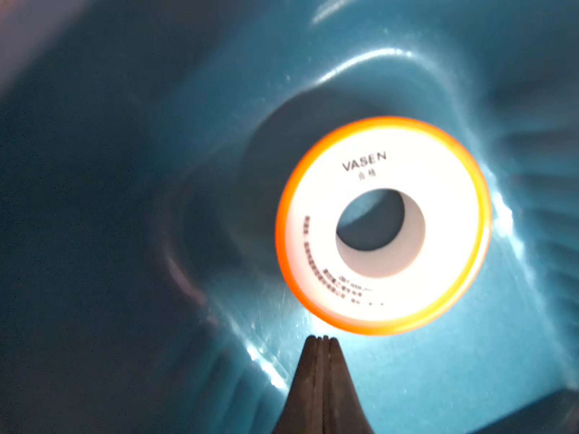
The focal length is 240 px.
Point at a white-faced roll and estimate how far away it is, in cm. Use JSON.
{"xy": [381, 291], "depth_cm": 8.3}
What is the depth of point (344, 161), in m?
0.069
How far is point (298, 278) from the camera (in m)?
0.080
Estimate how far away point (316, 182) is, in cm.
7.1
